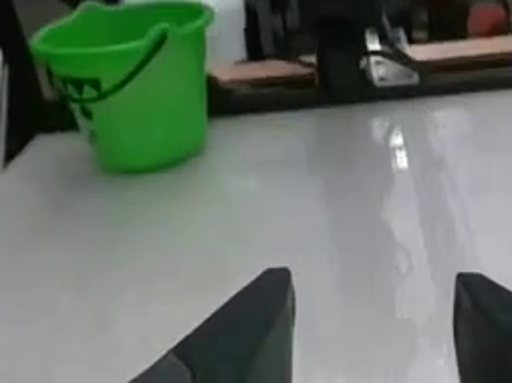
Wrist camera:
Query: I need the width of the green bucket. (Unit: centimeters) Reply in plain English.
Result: For the green bucket, the width is 13.3 centimetres.
